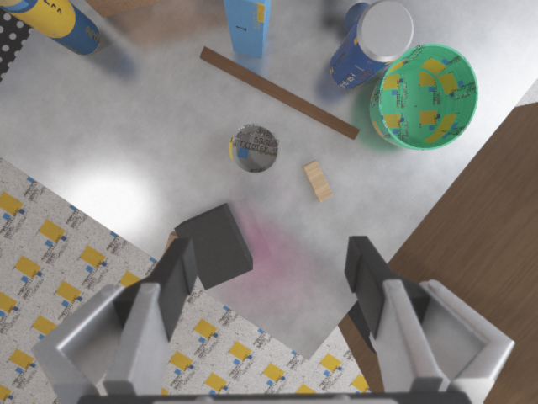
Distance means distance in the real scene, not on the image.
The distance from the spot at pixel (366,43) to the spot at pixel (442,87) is 205 mm.
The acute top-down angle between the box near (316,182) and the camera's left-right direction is 63 deg.
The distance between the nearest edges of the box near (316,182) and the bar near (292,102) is 56 mm.
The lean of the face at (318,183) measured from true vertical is 90 deg.
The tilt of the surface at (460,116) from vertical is 9 deg.
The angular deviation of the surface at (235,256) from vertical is 90 deg.
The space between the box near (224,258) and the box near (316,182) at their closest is 136 mm.
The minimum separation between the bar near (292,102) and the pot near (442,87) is 22 mm.
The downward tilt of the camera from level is 82 deg.
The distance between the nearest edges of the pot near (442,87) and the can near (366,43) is 7 mm.
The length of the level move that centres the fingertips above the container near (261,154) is 70 mm.
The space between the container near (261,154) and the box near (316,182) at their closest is 45 mm.
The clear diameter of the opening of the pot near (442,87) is 138 mm.
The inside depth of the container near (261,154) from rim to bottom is 35 mm.
